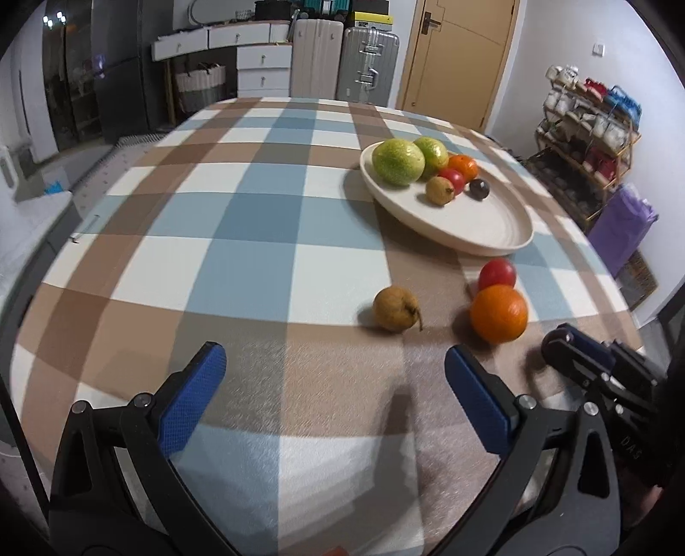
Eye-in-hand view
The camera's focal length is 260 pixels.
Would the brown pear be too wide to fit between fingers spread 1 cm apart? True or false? True
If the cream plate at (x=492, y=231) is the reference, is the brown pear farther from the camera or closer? closer
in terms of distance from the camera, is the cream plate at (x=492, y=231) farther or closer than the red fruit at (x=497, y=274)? farther
